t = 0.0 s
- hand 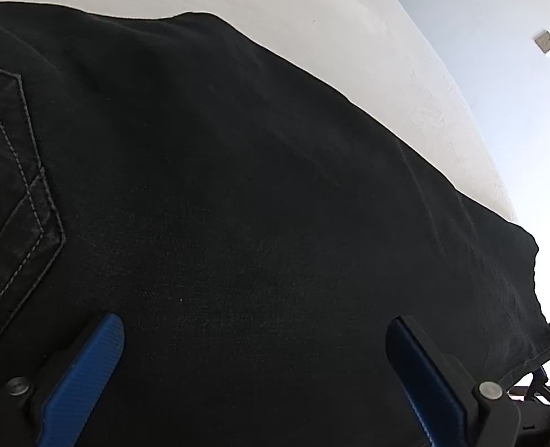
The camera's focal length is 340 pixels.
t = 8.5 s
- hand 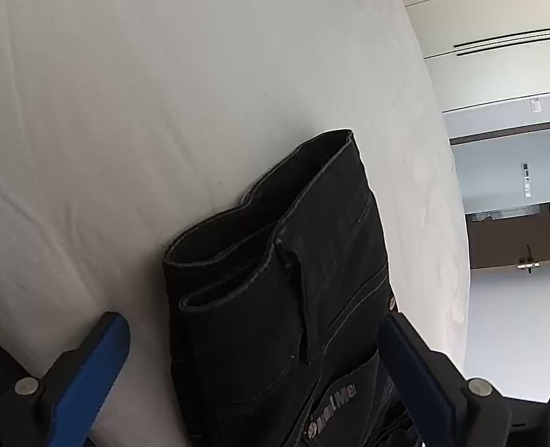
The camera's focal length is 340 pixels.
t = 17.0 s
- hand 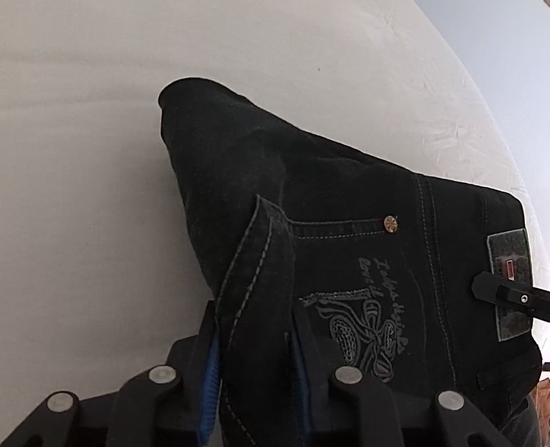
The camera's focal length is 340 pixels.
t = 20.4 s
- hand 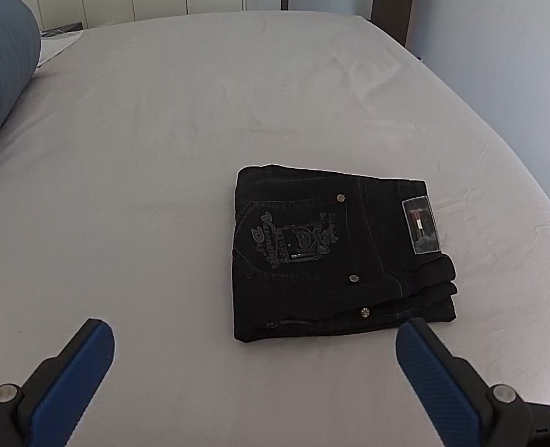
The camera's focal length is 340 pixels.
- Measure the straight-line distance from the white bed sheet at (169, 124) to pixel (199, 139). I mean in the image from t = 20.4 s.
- Going straight from the white bed sheet at (169, 124) to pixel (199, 139) covers 9.2 cm.
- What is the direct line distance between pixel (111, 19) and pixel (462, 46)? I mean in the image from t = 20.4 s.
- The segment joining pixel (111, 19) and pixel (462, 46) has a length of 273.7 cm.
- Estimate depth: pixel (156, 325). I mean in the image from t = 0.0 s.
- The camera sees pixel (156, 325) at a depth of 12.5 cm.
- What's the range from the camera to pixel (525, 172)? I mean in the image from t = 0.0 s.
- The photo places pixel (525, 172) at a depth of 116.6 cm.
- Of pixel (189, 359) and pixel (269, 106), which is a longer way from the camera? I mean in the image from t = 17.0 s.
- Of pixel (189, 359) and pixel (269, 106), the one sitting further away is pixel (269, 106).
